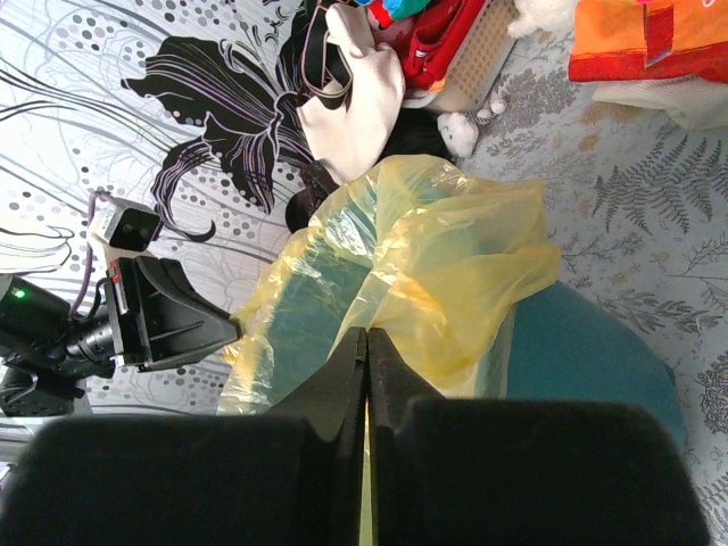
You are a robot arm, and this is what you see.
The scene depth at the spot at pixel (243,145) is 84.5 cm.
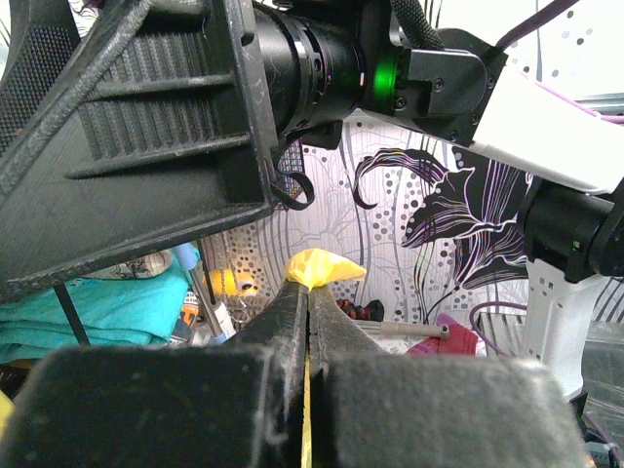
The scene depth at the spot at pixel (239,356) is 3.5 cm.
